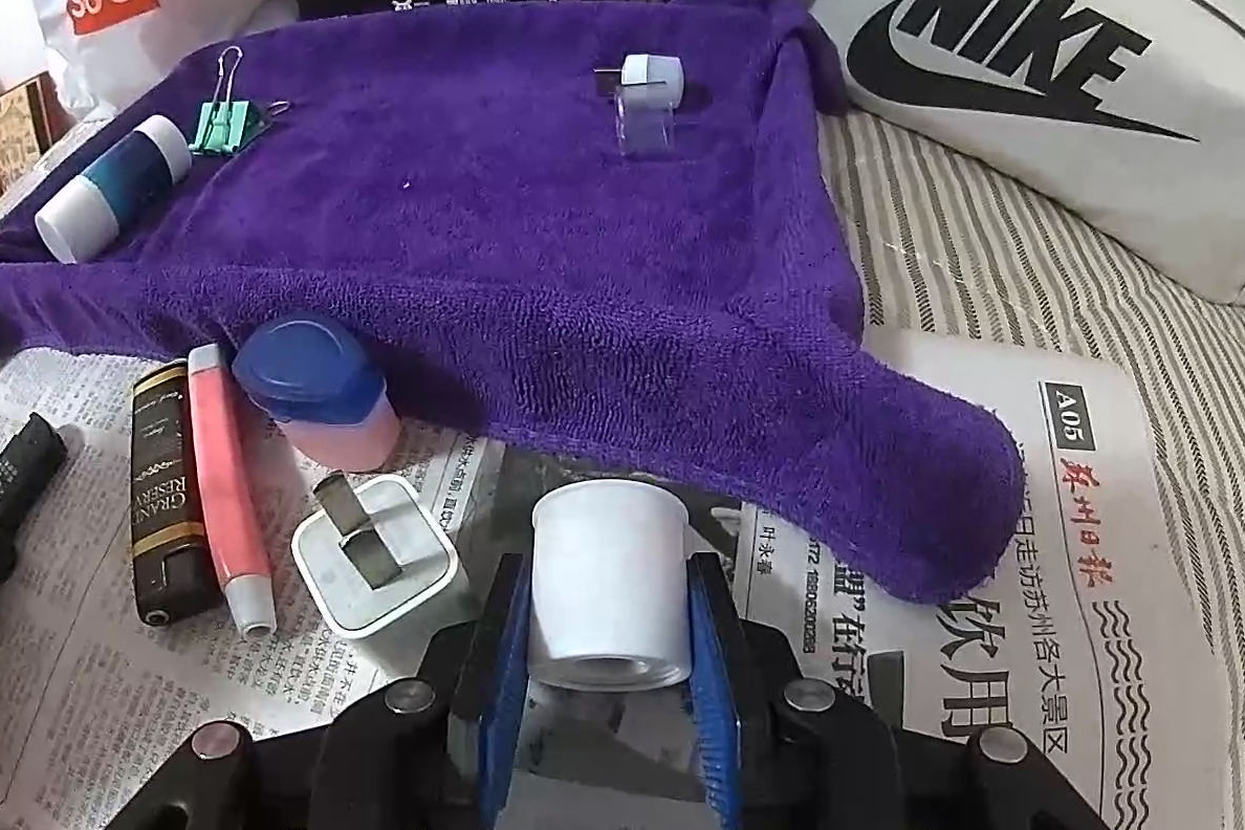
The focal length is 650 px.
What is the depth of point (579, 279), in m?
0.177
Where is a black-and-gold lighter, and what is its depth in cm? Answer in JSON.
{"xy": [167, 505], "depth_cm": 12.9}
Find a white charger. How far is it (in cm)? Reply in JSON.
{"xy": [376, 562], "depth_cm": 10.1}
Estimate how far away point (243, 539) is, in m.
0.120
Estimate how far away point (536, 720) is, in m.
0.110
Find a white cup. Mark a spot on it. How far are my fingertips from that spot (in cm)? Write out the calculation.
Where the fingertips would meet: pixel (616, 589), depth ~ 12.9 cm
White cup: pixel (609, 587), depth ~ 10.1 cm
Forward = object depth - fingertip depth = 10.1 - 12.9 = -2.8 cm
Right of the fingertips ~ -0.1 cm
Down from the fingertips ~ -0.8 cm
Straight-line distance = sqrt(forward**2 + right**2 + down**2) = sqrt((-2.8)**2 + (-0.1)**2 + (-0.8)**2) = 2.9 cm
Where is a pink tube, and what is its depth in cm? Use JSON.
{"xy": [223, 482], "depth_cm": 12.7}
